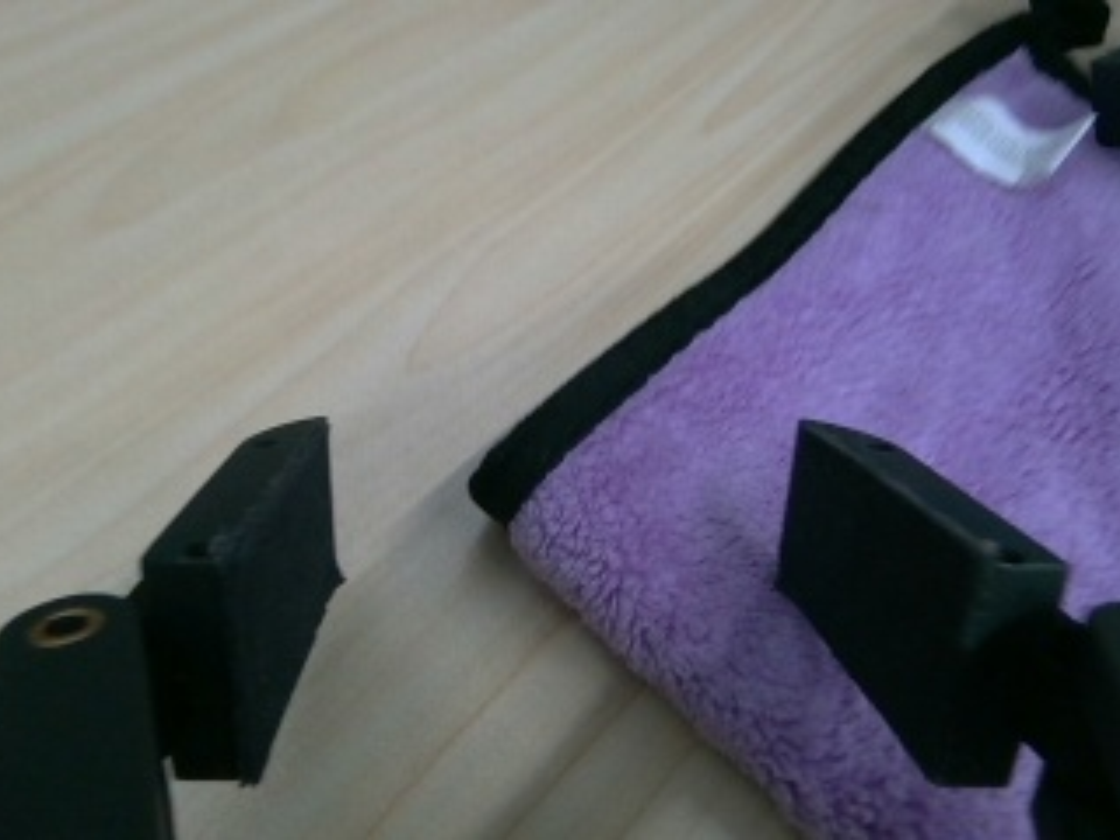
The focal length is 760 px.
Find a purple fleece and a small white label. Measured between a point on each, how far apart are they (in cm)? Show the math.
Purple fleece: at (995, 323), depth ≈ 13.9 cm
Small white label: at (1016, 152), depth ≈ 17.2 cm
Offset across the image ≈ 5.1 cm
Depth offset = 17.2 − 13.9 = 3.3 cm
Total distance = √(offset across the image² + depth offset²) = √(5.1² + 3.3²) = 6.1 cm
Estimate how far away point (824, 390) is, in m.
0.120
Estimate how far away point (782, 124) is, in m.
0.191
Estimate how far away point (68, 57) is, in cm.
18.4
